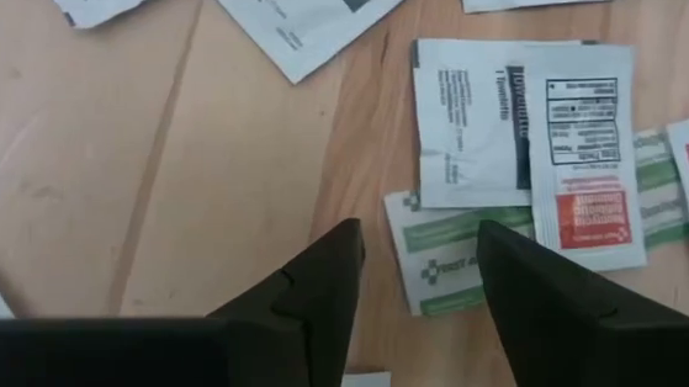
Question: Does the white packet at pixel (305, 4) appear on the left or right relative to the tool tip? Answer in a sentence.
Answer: In this image, the white packet at pixel (305, 4) sits on the gripper's left.

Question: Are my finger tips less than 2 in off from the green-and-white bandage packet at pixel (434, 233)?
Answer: yes

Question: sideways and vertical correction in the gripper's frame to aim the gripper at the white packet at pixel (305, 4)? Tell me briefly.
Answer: Move 2.9 cm left and 5.8 cm up.

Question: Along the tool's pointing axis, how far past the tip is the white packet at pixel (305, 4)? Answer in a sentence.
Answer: To be level with the white packet at pixel (305, 4), the gripper must still advance 0.6 cm.

